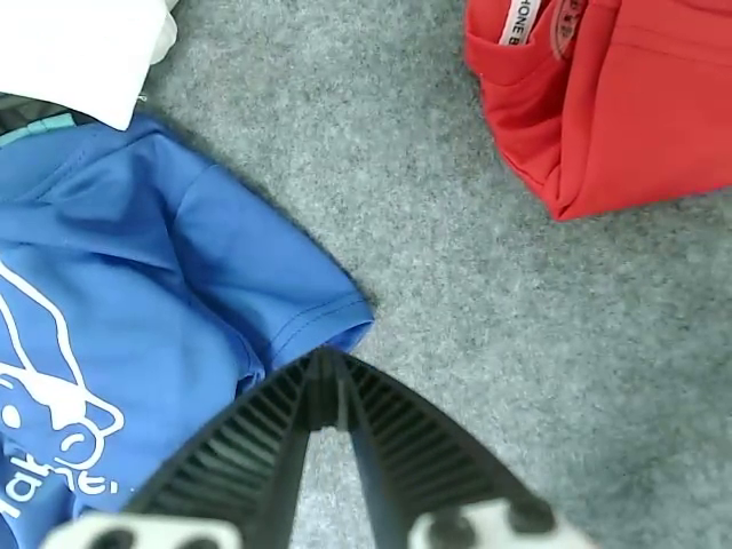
[INFO] the thin dark strip near column 23, row 113 z distance from camera: 217 mm
[INFO] pixel column 69, row 22 or pixel column 256, row 396 in front: Pixel column 256, row 396
[INFO] Euclidean the thin dark strip near column 23, row 113–the blue shirt near column 126, row 263: 78 mm
[INFO] measured distance pixel column 256, row 396 to pixel column 423, row 229: 142 mm
